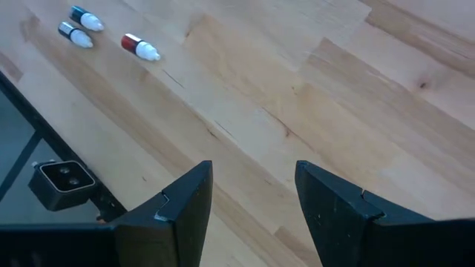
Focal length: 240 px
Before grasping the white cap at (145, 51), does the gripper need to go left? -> Yes.
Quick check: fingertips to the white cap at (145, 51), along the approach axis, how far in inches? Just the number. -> 7.1
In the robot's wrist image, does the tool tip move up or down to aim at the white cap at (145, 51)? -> up
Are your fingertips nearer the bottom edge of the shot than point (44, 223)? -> No.
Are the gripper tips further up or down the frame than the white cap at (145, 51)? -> Down.
